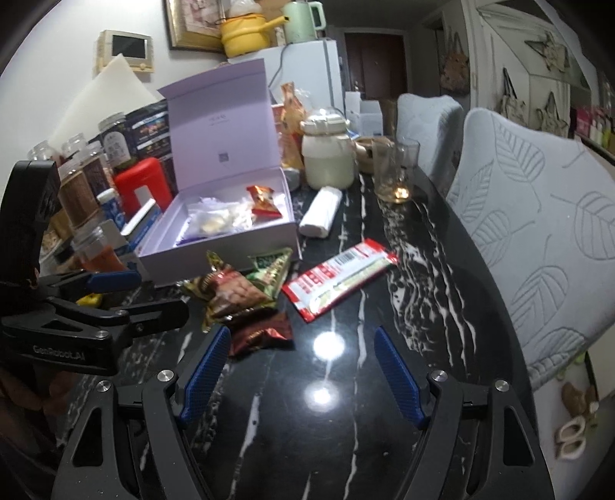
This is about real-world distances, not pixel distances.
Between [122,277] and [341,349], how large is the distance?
0.217 metres

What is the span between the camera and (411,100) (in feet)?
2.144

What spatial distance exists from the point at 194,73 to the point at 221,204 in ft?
2.648

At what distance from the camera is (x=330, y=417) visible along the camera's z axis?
16.0 centimetres

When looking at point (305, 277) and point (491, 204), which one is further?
point (491, 204)

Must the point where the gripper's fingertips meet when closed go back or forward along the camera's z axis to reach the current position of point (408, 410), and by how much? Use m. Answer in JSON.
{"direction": "back", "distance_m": 0.059}

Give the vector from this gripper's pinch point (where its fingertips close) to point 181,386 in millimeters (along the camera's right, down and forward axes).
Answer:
(-45, 9, -59)

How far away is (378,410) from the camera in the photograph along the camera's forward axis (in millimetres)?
158

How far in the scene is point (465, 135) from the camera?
332mm

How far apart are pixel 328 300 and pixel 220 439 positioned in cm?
17.4

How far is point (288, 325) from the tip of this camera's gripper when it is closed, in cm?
10.1

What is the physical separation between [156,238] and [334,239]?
10.96 inches

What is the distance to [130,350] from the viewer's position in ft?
0.728

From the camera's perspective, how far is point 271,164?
0.435 m

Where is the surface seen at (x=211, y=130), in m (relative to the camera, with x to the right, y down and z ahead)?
(-0.183, -0.267, 0.401)

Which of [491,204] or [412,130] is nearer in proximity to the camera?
[491,204]

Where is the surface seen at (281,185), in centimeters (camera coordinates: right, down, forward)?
(-4.2, -15.5, 45.7)

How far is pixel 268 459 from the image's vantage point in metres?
0.136

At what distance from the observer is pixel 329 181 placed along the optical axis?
42.7 centimetres

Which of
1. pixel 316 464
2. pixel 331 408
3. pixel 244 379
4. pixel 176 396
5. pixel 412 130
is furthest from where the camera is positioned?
pixel 412 130

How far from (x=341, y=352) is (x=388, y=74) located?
13.285 feet

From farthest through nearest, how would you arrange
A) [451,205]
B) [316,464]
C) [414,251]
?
[451,205]
[414,251]
[316,464]

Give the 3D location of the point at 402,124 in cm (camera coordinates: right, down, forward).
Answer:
(37.4, -51.8, 72.0)

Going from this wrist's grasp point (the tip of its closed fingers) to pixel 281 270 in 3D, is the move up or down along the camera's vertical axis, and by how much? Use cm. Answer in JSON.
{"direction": "up", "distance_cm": 2.8}

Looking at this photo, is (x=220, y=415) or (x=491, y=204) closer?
(x=220, y=415)

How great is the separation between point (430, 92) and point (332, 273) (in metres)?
3.448

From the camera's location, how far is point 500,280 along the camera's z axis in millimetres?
266
